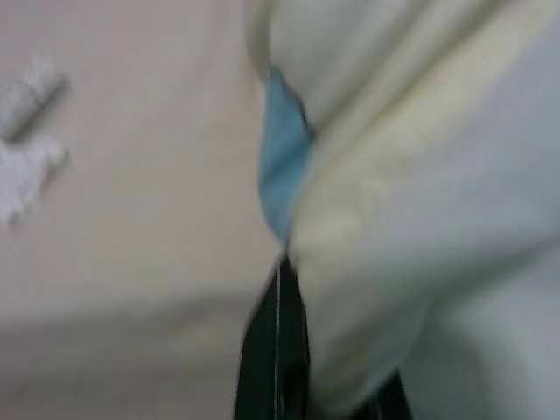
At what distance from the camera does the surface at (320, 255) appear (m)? 0.074 meters
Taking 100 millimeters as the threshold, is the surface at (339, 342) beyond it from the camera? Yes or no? No
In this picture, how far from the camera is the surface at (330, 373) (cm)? 6.6 centimeters
